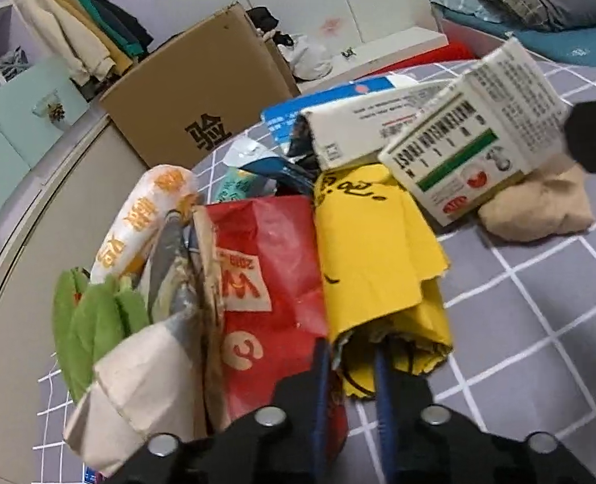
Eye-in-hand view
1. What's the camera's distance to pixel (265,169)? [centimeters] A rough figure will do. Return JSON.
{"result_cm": 19}
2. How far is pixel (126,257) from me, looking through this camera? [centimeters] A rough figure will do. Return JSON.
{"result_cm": 23}
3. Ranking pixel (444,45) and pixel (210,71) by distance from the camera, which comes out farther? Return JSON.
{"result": "pixel (444,45)"}
